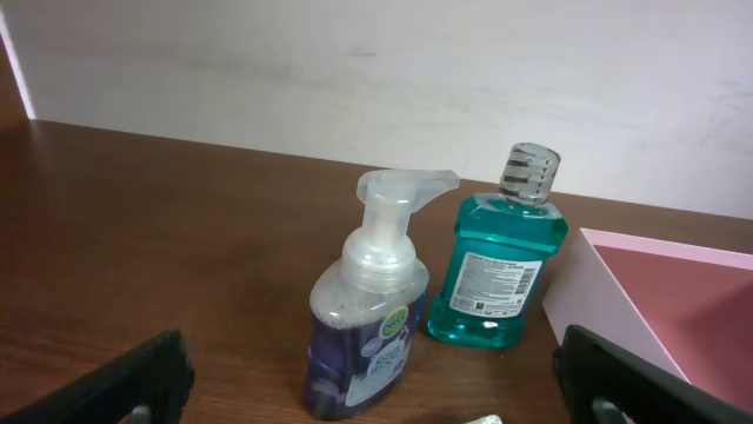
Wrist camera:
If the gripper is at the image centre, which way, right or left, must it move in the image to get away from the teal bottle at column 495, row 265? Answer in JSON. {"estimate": "left"}
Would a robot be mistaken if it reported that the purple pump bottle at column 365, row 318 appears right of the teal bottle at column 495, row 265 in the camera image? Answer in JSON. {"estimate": "yes"}
